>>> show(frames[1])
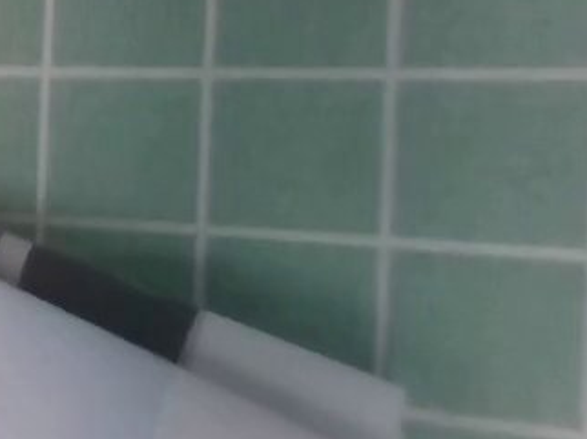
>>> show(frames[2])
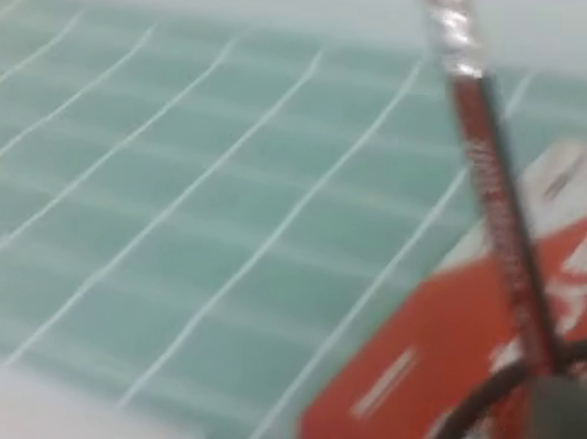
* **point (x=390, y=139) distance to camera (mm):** 513
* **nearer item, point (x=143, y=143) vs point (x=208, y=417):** point (x=208, y=417)
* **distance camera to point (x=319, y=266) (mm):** 436
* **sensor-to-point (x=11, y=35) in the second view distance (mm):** 665
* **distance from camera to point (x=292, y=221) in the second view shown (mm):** 465
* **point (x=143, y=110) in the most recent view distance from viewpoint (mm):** 566
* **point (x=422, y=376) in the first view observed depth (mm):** 266
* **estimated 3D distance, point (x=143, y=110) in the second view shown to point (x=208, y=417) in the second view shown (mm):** 236
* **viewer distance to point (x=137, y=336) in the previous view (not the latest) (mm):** 271
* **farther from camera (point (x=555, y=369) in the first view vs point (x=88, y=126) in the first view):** point (x=88, y=126) in the first view
